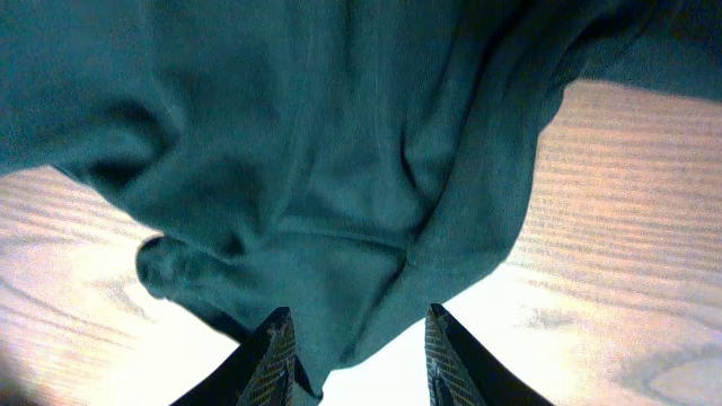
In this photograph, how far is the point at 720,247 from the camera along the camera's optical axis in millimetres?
170

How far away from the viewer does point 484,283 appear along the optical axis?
0.654ft

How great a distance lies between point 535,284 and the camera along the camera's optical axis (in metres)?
0.20

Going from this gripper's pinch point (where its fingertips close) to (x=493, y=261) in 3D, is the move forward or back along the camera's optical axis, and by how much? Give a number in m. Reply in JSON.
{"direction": "forward", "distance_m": 0.080}

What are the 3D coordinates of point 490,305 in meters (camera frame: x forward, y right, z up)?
(0.204, 0.074, -0.058)

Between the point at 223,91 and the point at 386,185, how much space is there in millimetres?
93

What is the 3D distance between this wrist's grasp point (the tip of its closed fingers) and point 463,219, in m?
0.09

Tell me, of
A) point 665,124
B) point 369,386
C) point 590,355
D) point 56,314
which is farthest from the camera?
point 56,314

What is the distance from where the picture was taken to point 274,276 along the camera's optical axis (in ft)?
0.69

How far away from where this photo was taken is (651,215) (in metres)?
0.17

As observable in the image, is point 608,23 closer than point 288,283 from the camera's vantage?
Yes

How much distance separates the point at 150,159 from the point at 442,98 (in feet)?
0.51

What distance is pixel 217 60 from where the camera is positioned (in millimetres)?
178

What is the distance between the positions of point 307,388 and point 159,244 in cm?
12.1

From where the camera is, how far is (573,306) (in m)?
0.20

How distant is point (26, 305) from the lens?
279 millimetres

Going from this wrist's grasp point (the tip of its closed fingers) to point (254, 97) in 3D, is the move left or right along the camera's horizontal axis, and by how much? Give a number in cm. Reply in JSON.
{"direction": "left", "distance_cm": 5.1}

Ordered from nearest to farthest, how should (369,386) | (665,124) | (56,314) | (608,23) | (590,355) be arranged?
1. (608,23)
2. (665,124)
3. (590,355)
4. (369,386)
5. (56,314)

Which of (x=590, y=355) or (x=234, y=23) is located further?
(x=590, y=355)

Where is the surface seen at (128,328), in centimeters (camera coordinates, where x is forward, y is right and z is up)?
(26.7, -16.9, -9.4)

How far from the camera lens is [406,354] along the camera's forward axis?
0.23m

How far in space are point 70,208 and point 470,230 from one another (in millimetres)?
247

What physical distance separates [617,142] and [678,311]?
99mm

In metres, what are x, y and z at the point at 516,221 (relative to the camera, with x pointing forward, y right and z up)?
(0.169, 0.073, -0.009)

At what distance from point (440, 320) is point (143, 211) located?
0.17m

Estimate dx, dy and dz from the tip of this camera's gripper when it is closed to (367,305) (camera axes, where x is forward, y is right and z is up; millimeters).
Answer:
(115, 6, -25)
